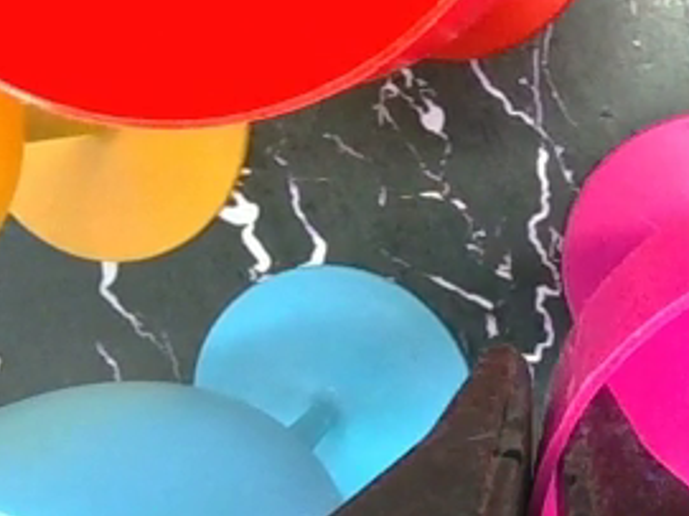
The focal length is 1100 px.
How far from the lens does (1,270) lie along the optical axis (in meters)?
0.317

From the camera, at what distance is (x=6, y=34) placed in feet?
0.421

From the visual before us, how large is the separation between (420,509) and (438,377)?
0.637 feet

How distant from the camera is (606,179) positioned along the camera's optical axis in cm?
26.3

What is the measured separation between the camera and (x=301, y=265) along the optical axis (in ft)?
0.960

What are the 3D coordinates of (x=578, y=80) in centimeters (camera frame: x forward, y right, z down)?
(26.5, 5.8, -4.4)

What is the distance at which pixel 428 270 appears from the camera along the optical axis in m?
0.283

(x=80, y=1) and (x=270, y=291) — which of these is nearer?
(x=80, y=1)

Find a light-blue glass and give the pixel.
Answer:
(11, 474)

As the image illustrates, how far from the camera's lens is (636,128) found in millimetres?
262

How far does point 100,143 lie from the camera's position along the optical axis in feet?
0.976

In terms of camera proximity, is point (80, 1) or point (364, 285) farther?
point (364, 285)

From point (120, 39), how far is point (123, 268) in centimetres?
17.6

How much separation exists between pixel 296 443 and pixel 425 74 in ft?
0.399

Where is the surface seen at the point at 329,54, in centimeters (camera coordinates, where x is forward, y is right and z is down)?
(13.0, -0.1, -2.4)

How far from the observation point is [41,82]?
0.122 meters

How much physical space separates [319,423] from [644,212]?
10.0cm
